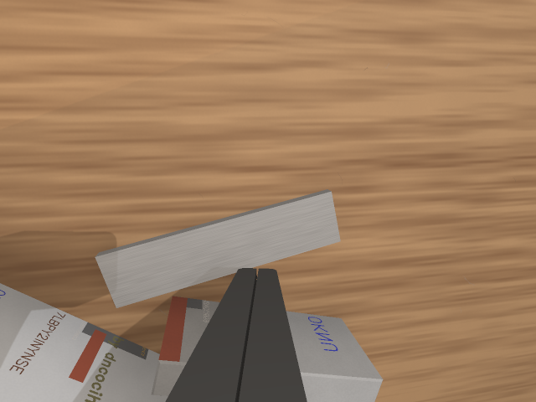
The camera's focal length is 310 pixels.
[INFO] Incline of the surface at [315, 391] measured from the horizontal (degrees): 0°
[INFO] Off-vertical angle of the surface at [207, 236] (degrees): 90°
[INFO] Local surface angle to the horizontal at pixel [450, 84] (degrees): 0°
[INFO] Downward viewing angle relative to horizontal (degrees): 73°
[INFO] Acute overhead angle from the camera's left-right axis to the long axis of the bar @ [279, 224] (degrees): 13°
